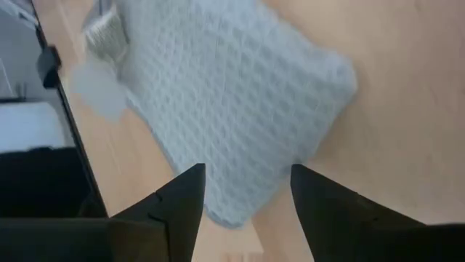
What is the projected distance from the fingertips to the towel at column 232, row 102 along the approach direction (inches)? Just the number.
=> 1.6
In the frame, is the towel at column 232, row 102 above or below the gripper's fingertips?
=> above
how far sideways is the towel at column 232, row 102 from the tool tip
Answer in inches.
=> left: 0.4
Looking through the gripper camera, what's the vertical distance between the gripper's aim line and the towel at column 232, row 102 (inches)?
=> up: 0.9
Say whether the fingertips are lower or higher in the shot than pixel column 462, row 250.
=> higher
